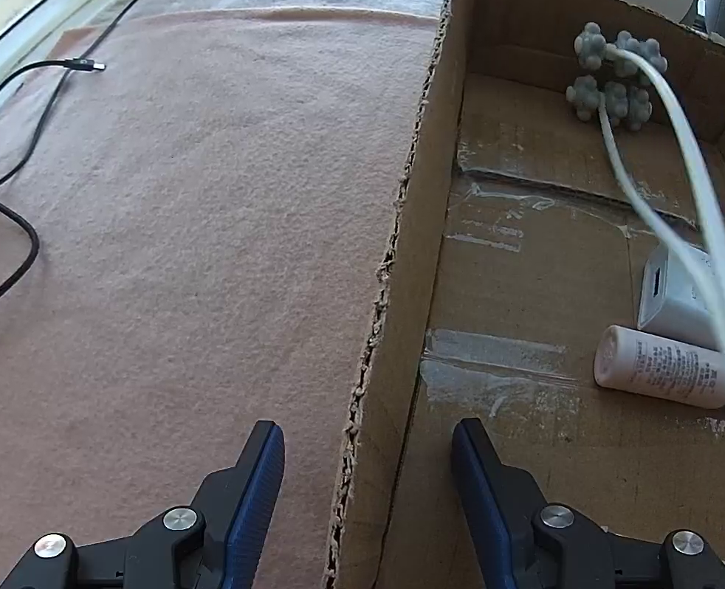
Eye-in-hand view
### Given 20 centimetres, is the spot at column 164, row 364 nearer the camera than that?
yes

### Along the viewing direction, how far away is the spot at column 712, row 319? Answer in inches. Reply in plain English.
The z-distance from the camera to the spot at column 712, row 319 is 4.6 inches.

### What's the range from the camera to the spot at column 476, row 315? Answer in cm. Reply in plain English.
Seen from the camera, the spot at column 476, row 315 lies at a depth of 14.9 centimetres.

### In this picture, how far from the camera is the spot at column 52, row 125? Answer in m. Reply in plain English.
The spot at column 52, row 125 sits 0.219 metres from the camera.

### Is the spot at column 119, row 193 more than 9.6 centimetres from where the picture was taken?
yes

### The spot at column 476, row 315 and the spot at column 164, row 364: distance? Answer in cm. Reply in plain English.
The vector from the spot at column 476, row 315 to the spot at column 164, row 364 has a length of 10.8 centimetres.

